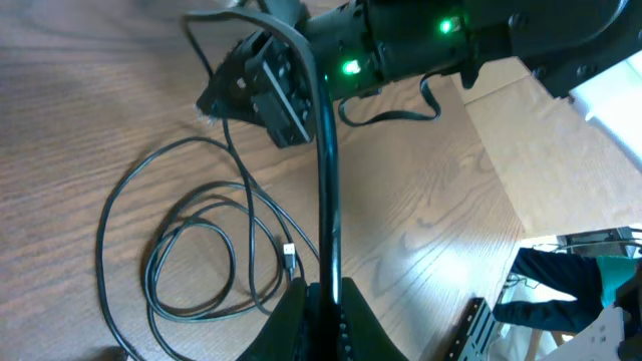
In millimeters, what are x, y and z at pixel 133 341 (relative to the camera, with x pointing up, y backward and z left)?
(-141, -284, 167)

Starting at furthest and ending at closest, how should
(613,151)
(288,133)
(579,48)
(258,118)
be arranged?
1. (613,151)
2. (258,118)
3. (288,133)
4. (579,48)

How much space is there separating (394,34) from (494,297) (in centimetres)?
68.8

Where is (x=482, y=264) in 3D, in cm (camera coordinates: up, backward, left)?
(-17.8, -69.3, -33.9)

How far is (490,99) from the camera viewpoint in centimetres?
81.0

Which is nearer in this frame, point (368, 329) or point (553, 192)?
point (368, 329)

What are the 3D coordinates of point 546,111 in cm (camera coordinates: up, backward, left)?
(16.0, -74.7, -51.5)

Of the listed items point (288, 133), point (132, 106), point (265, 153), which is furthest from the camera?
point (265, 153)

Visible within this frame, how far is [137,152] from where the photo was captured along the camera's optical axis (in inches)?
12.87

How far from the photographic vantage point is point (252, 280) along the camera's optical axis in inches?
14.30

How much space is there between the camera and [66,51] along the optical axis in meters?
0.310

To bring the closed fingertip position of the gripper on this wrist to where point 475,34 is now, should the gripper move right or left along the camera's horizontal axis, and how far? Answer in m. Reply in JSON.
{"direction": "right", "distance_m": 0.076}

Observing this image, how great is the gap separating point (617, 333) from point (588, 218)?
0.656m

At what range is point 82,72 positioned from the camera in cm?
31.4

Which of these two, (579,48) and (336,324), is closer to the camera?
(336,324)

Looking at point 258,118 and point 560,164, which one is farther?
point 560,164

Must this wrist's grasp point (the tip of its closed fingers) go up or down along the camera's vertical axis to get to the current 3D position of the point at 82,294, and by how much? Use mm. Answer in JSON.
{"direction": "down", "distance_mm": 61}

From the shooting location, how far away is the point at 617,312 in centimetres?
26.7

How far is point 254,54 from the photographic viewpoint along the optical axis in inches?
8.41

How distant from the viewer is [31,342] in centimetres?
24.5

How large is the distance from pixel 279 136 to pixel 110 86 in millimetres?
225

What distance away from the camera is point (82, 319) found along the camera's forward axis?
26.6cm

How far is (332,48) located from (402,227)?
0.417 metres

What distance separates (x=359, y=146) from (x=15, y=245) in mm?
432

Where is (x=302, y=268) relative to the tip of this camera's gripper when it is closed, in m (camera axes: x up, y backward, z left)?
(-0.076, -0.316, 0.025)

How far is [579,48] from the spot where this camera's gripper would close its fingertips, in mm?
149

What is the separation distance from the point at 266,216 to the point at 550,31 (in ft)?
1.081
